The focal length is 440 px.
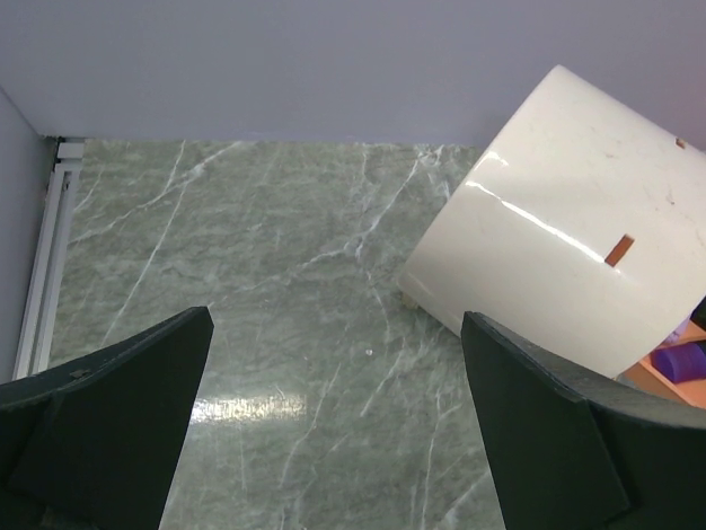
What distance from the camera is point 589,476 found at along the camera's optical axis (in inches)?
2.76

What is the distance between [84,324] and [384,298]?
31.8cm

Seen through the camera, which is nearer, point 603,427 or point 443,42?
point 603,427

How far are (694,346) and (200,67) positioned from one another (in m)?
0.510

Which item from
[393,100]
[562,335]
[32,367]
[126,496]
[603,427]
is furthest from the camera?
[393,100]

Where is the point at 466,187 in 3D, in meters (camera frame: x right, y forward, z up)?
(0.078, 0.302, 0.053)

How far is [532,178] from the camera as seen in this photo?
0.293 meters

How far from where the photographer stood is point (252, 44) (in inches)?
17.30

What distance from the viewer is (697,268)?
275 millimetres

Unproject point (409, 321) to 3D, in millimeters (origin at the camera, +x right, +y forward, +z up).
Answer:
(64, 499, -64)

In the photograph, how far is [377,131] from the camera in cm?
56.7

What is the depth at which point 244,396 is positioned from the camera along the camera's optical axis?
447 millimetres

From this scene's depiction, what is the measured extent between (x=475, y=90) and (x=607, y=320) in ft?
1.087

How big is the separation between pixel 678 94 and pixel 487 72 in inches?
10.10

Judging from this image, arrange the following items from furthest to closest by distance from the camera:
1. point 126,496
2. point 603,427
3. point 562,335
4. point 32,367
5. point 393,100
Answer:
1. point 393,100
2. point 32,367
3. point 562,335
4. point 126,496
5. point 603,427

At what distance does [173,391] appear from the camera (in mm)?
120

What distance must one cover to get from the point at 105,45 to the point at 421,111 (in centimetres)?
34.5

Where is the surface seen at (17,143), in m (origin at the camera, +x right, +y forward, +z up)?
(-0.375, 0.488, 0.135)

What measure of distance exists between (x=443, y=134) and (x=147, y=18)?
0.361 m

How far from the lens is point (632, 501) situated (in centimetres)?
6.2

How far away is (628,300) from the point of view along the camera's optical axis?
0.925 feet

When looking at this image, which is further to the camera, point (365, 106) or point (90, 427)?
point (365, 106)
